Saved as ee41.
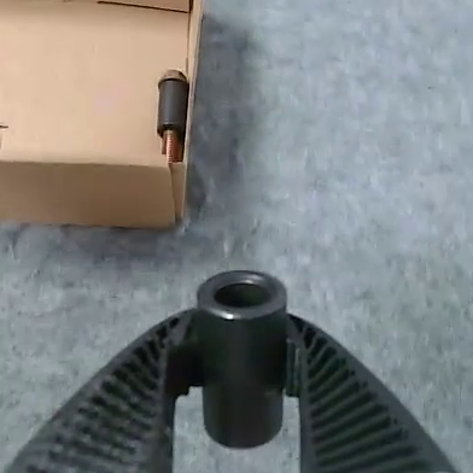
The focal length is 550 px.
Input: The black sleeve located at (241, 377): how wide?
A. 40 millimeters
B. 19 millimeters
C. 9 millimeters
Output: B
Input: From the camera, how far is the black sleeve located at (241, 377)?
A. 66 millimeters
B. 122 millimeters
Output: B
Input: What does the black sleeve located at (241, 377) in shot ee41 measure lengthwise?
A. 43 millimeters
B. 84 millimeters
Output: A
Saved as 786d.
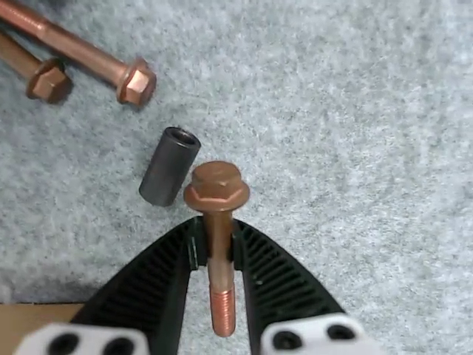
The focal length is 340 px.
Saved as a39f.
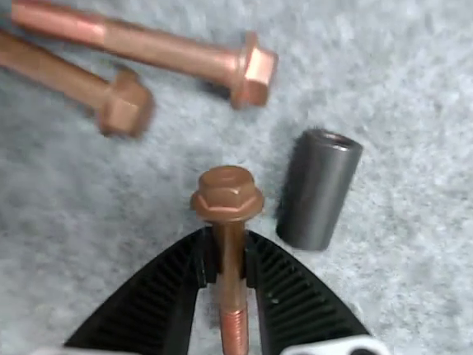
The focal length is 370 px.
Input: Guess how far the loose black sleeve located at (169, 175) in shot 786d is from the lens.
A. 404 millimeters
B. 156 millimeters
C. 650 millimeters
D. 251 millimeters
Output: B
